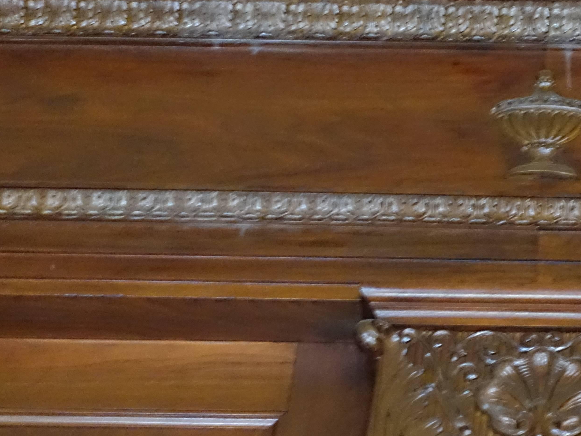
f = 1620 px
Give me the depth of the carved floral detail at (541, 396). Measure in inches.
55.1
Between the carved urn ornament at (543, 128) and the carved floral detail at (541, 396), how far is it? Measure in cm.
24.5
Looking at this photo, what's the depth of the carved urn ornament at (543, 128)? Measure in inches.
58.0
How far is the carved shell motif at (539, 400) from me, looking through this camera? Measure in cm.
139.8
